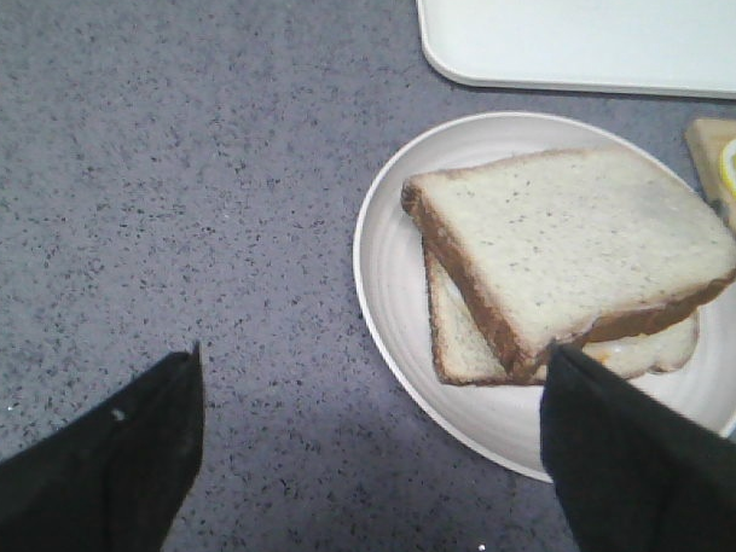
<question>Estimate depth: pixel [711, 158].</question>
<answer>Around 13.6 in.</answer>
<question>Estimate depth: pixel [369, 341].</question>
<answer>Around 11.2 in.</answer>
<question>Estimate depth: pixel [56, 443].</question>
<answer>Around 3.0 in.</answer>
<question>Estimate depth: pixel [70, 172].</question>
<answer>Around 12.1 in.</answer>
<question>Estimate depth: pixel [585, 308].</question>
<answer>Around 9.3 in.</answer>
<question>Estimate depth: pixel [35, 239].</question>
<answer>Around 11.3 in.</answer>
